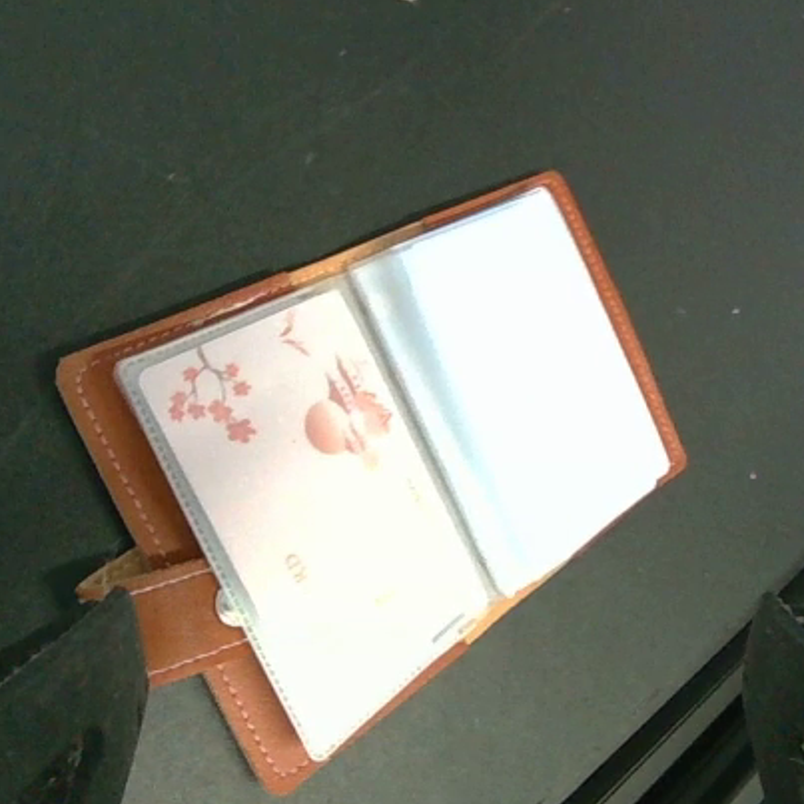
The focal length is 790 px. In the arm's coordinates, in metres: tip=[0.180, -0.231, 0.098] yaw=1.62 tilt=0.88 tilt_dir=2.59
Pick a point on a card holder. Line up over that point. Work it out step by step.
Card holder: at (166, 575)
Spot straight below the gripper: (234, 611)
Error right in the image: about -0.015 m
Error up in the image: about 0.008 m
Image right, in the arm's axes = (cos(yaw), sin(yaw)) = (cos(1.62), sin(1.62)) = (-0.049, 0.999)
Image up, in the arm's axes = (-sin(yaw), cos(yaw)) = (-0.999, -0.049)
Move = error right * image right + error up * image up = -0.015 * (-0.049, 0.999) + 0.008 * (-0.999, -0.049) = (-0.007, -0.015) m
Target = tip + move = (0.180, -0.231) + (-0.007, -0.015) = (0.173, -0.246) m
Distance to move = sqrt((-0.007)^2 + (-0.015)^2) = 0.017 m
Already lined up (within 0.02 m)? 0.017 < 0.02, so yes
